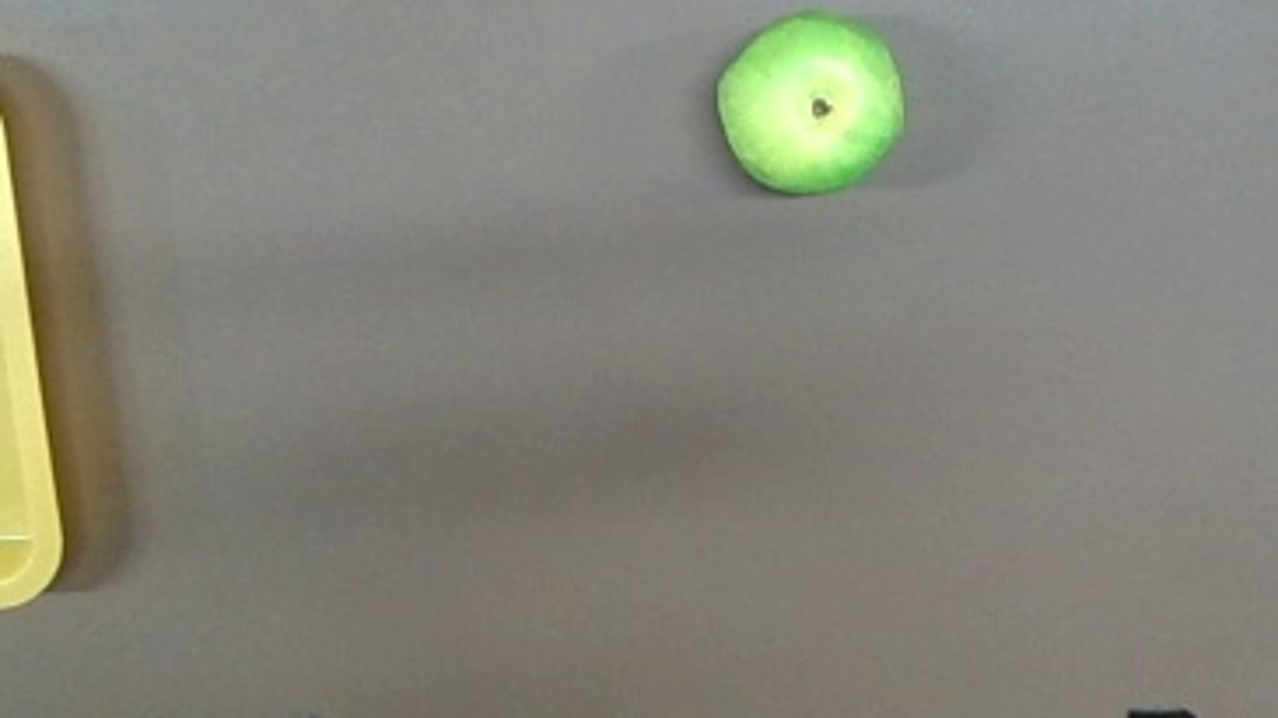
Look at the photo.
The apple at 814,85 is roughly 3 in across.
